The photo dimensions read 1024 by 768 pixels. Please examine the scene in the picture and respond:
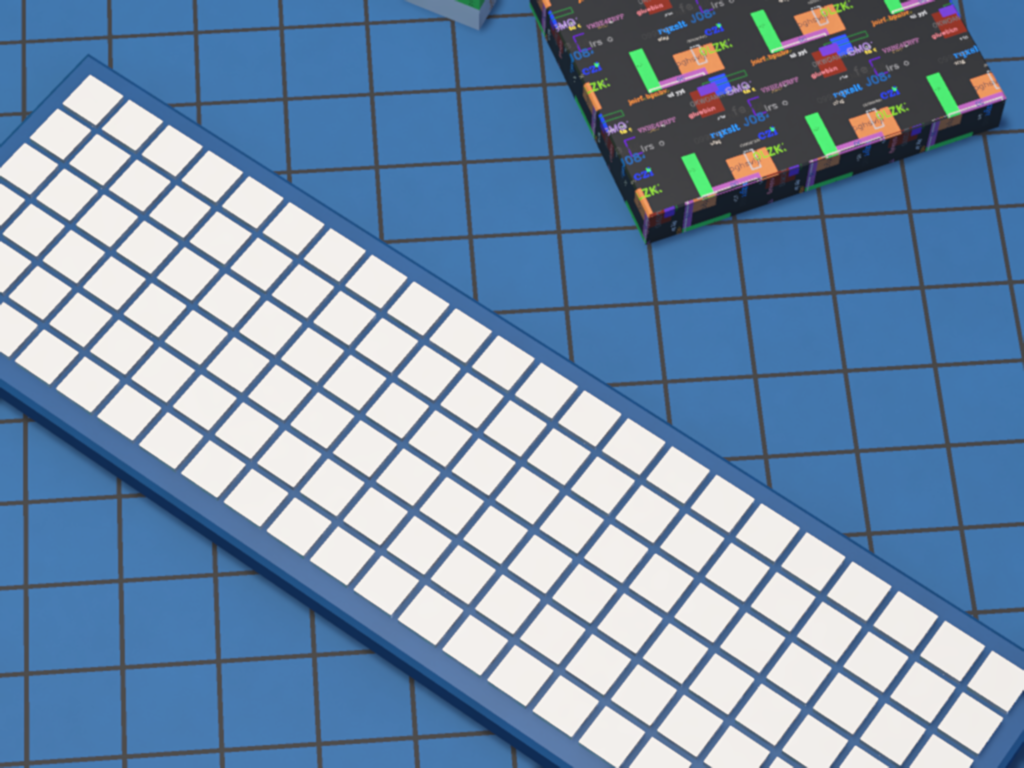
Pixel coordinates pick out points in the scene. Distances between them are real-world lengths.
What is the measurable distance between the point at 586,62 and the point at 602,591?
0.218 metres

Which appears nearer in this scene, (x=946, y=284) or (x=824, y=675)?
(x=824, y=675)

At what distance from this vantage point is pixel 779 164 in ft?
3.816

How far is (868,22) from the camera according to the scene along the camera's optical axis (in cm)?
119.5

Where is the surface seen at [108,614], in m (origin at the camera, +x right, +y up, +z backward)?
(-0.141, -0.080, -1.094)

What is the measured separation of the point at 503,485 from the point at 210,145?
0.586ft

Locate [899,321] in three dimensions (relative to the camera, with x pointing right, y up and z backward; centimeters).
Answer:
(14.3, 2.3, -115.6)

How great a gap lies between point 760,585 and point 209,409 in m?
0.205

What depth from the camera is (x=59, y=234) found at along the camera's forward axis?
1.150 metres

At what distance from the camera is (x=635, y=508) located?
43.24 inches

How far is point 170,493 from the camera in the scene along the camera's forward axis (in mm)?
1101

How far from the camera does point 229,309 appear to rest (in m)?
1.134

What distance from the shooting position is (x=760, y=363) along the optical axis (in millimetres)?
1147

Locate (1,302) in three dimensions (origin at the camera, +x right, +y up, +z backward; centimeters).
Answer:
(-18.5, 3.0, -113.7)

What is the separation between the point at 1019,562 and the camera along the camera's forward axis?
1.110m

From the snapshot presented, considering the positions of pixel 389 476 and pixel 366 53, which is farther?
pixel 366 53

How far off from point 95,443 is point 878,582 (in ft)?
0.917

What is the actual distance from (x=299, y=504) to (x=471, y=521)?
2.38 inches

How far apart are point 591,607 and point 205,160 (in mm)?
229

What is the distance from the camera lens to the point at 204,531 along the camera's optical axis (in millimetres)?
1102
